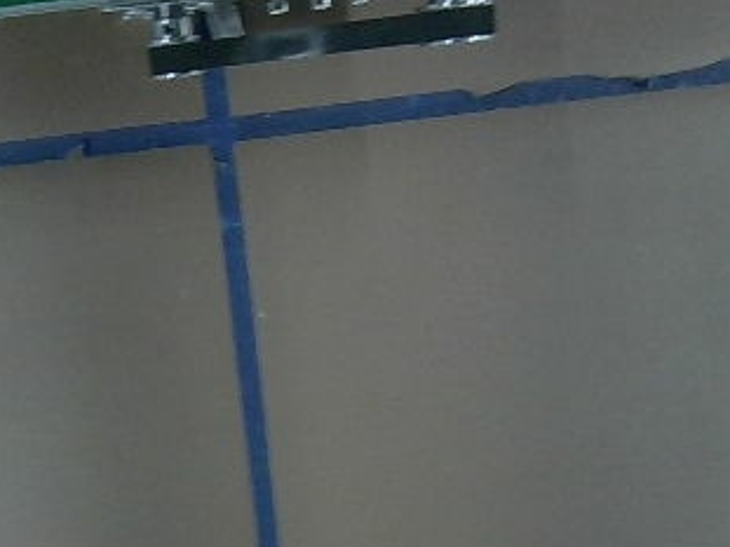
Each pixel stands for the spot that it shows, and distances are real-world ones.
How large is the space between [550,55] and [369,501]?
206 millimetres

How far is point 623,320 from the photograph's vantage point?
1.626 feet

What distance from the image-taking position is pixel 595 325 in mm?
493

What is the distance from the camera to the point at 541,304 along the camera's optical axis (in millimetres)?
488

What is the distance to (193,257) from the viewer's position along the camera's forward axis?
457 millimetres

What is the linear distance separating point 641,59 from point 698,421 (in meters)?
0.16

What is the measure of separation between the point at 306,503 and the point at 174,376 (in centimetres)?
8.4

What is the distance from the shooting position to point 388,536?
0.49 metres

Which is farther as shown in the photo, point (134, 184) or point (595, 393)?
point (595, 393)

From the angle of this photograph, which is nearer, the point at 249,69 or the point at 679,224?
the point at 249,69

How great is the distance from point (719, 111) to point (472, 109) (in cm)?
10.5

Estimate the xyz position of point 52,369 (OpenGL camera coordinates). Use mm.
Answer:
(-134, -41, -455)

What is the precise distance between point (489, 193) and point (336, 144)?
69mm

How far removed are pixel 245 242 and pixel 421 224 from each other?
0.07 metres

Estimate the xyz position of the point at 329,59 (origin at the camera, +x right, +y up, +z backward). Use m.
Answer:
(-0.015, 0.087, -0.455)

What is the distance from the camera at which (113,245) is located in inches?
17.75

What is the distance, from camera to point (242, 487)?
0.48m

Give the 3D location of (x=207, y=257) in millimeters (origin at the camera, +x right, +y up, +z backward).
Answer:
(-67, 7, -458)

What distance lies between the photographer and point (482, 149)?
0.47m

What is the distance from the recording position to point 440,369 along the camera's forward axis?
0.48 m
